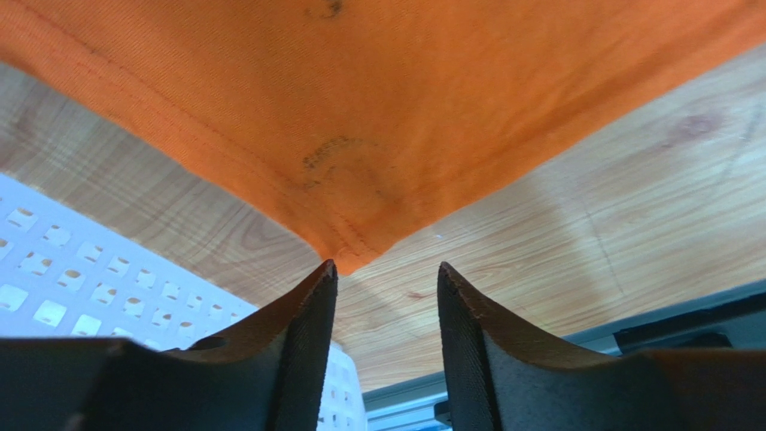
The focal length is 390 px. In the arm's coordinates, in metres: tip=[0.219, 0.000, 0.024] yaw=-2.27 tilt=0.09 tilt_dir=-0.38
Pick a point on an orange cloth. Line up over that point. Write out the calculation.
Orange cloth: pixel (360, 111)
Going straight down, the gripper lands at: (388, 236)
Error right in the picture ≈ -0.009 m
Error up in the picture ≈ 0.057 m
Picture right, in the arm's axes = (cos(yaw), sin(yaw)) = (cos(-2.27), sin(-2.27)) = (-0.644, -0.765)
Picture up, in the arm's axes = (-sin(yaw), cos(yaw)) = (0.765, -0.644)
Move = error right · picture right + error up · picture up = -0.009 · (-0.644, -0.765) + 0.057 · (0.765, -0.644) = (0.049, -0.030) m
Goal = tip + move = (0.219, 0.000) + (0.049, -0.030) = (0.268, -0.030) m
Distance to move = √(0.049² + (-0.030)²) = 0.057 m
Lined up to begin with (within 0.02 m)? 0.057 ≥ 0.02, so no
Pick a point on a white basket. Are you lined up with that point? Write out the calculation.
White basket: pixel (88, 286)
Going straight down, the gripper lands at: (388, 236)
Error right in the picture ≈ -0.102 m
Error up in the picture ≈ 0.008 m, after correcting for the viewing angle (in raw pixels, the point is below the landing spot)
Picture right, in the arm's axes = (cos(yaw), sin(yaw)) = (cos(-2.27), sin(-2.27)) = (-0.644, -0.765)
Picture up, in the arm's axes = (-sin(yaw), cos(yaw)) = (0.765, -0.644)
Move = error right · picture right + error up · picture up = -0.102 · (-0.644, -0.765) + 0.008 · (0.765, -0.644) = (0.072, 0.073) m
Goal = tip + move = (0.219, 0.000) + (0.072, 0.073) = (0.291, 0.073) m
Distance to move = √(0.072² + 0.073²) = 0.103 m
Lined up (within 0.02 m)? 0.103 ≥ 0.02, so no
